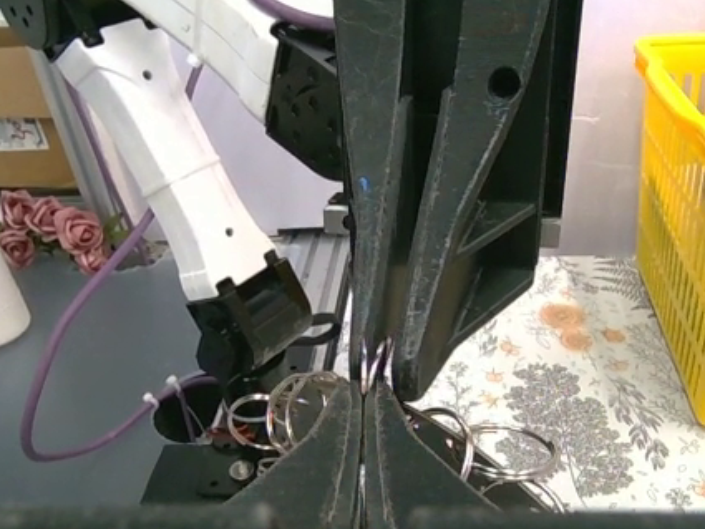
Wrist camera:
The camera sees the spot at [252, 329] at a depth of 48.4 cm.
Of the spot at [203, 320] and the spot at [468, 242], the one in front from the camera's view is the spot at [468, 242].
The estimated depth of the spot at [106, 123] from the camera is 46.5 cm.
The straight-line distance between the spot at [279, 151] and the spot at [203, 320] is 34.9 cm.
